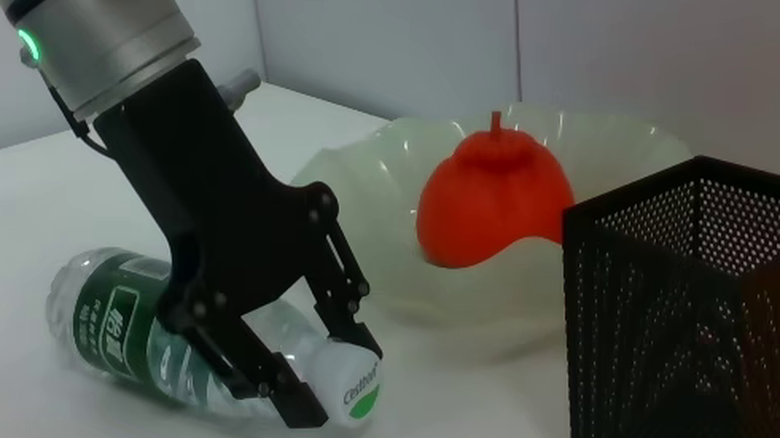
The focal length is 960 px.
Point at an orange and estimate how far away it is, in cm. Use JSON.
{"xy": [492, 196], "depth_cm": 51.5}
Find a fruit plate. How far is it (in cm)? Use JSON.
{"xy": [621, 150], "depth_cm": 55.7}
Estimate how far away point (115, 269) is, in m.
0.465
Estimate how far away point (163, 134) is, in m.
0.337
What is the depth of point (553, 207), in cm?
51.5
